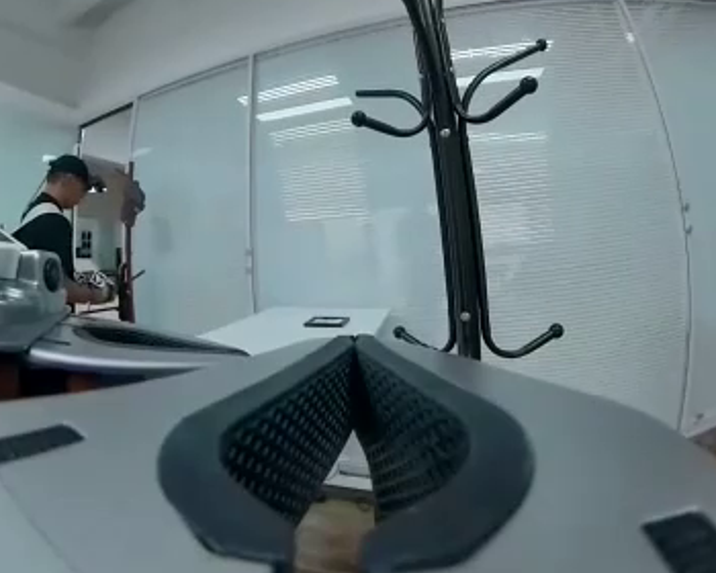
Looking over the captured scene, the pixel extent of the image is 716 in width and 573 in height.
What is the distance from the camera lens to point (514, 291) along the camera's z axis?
124.2 centimetres

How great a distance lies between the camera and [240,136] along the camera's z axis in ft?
4.811

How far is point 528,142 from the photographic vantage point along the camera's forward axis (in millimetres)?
1108

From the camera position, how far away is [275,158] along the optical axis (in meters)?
1.433

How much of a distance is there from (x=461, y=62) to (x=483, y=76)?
1084 millimetres

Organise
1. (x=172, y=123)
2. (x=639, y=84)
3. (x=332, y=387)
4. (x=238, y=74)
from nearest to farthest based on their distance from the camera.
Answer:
(x=332, y=387), (x=639, y=84), (x=238, y=74), (x=172, y=123)

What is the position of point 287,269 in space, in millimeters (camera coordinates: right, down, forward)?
(-342, -76, 1494)

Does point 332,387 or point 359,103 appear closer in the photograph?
point 332,387

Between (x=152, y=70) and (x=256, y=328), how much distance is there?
1977mm

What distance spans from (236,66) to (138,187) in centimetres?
90.5

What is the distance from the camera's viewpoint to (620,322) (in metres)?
1.135

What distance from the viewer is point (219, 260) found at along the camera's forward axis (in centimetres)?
159.8

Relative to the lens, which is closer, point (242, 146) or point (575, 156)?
point (575, 156)

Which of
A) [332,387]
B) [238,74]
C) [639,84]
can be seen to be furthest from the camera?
[238,74]

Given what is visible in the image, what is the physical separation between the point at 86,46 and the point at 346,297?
3.385m

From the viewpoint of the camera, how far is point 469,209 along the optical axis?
372 mm

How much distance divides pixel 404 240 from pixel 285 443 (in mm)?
1286

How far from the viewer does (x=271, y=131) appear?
55.95 inches

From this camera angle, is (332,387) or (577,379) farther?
(577,379)

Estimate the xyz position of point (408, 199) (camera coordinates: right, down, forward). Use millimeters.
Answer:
(221, -371, 1292)

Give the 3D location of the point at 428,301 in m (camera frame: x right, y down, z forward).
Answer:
(0.302, 0.072, 1.343)

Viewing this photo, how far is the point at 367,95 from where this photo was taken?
474mm

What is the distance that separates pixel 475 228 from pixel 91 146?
301.7 cm
